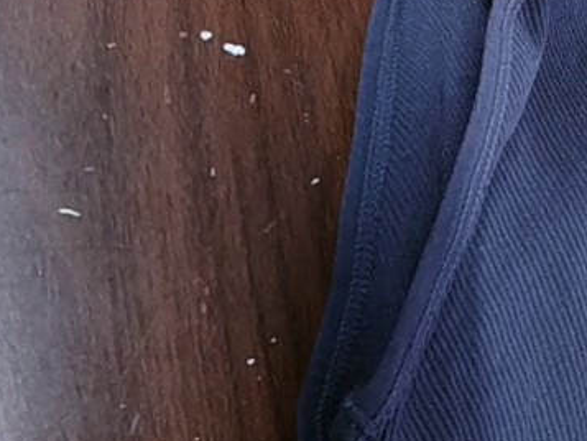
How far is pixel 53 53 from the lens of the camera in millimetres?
109

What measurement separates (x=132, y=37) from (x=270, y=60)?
3.2 cm

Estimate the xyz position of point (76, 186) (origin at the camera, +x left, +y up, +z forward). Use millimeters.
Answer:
(43, 7, 106)

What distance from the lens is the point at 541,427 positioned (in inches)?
4.80

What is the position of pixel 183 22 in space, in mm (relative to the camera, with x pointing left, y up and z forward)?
(24, 45, 119)

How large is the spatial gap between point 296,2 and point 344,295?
0.232ft

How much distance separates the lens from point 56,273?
0.10 m

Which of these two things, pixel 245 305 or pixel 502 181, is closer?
pixel 245 305

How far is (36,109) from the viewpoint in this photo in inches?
4.16

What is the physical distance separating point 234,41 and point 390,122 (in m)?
0.04

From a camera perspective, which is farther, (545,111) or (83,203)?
(545,111)

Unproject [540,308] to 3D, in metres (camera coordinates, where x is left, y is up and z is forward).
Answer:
(-0.061, -0.021, 0.128)

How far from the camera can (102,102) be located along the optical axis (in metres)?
0.11

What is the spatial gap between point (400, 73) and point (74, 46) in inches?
3.01

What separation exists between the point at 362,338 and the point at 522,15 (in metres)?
0.09

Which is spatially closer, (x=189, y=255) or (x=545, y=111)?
(x=189, y=255)

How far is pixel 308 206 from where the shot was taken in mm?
122

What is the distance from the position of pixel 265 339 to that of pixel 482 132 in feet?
0.22

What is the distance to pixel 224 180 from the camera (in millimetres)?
116

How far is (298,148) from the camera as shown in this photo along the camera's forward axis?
0.404 ft

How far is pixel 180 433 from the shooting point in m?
0.10
